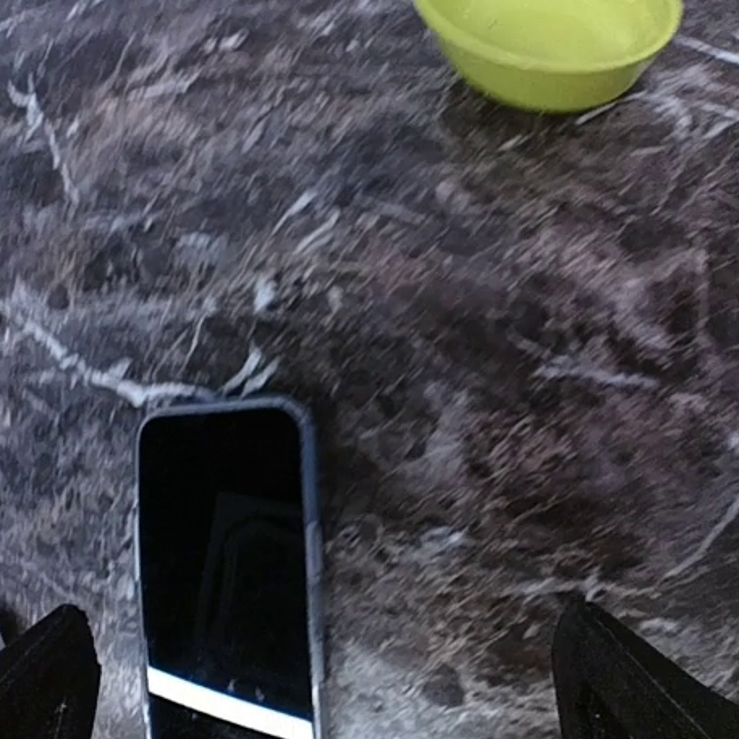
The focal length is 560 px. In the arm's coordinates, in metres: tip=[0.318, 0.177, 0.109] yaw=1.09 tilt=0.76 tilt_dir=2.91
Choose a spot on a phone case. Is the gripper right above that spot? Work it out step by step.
Phone case: pixel (272, 401)
Going straight down, the gripper lands at: (392, 584)
Error right in the picture: about -0.042 m
Error up in the picture: about 0.067 m
Picture right, in the arm's axes = (cos(yaw), sin(yaw)) = (cos(1.09), sin(1.09)) = (0.462, 0.887)
Picture up, in the arm's axes = (-sin(yaw), cos(yaw)) = (-0.887, 0.462)
Move = error right * picture right + error up * picture up = -0.042 * (0.462, 0.887) + 0.067 * (-0.887, 0.462) = (-0.079, -0.006) m
Goal = tip + move = (0.318, 0.177) + (-0.079, -0.006) = (0.239, 0.171) m
Length of the move = sqrt((-0.079)^2 + (-0.006)^2) = 0.079 m
Lined up (within 0.02 m)? 0.079 >= 0.02, so no
